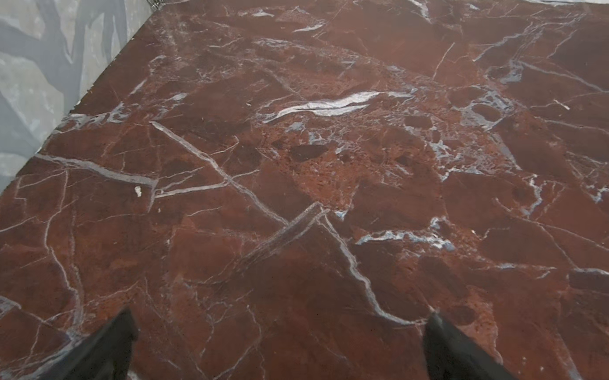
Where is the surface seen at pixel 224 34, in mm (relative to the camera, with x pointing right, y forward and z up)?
(-85, 292, 154)

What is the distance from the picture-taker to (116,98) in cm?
24.2

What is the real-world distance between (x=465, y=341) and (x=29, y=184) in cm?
26.8

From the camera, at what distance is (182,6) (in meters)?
0.320

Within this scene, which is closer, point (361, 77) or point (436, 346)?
point (436, 346)

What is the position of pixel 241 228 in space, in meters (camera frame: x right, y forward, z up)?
(-0.041, 0.185, -0.022)

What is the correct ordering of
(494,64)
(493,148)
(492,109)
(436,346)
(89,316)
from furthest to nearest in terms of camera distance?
1. (494,64)
2. (492,109)
3. (493,148)
4. (89,316)
5. (436,346)

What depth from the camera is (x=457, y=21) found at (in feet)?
1.000

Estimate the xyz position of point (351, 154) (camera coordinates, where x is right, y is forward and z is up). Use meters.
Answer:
(0.033, 0.217, 0.025)

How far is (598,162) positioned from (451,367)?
0.214 m

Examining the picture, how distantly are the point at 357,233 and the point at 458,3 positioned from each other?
0.287m

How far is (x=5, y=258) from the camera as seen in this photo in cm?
17.0

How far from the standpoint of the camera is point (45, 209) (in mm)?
187

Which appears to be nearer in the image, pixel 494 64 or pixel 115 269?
pixel 115 269

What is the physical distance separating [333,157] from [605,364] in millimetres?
163

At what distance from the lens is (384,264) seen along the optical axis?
0.177 metres

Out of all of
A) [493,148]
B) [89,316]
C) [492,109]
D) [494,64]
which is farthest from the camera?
[494,64]

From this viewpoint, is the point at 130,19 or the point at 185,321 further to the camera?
the point at 130,19

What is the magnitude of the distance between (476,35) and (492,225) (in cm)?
19.6

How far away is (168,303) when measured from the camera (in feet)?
0.531

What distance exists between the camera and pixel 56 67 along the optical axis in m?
0.273

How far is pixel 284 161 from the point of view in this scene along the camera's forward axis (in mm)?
212

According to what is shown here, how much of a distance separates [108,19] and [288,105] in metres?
0.275
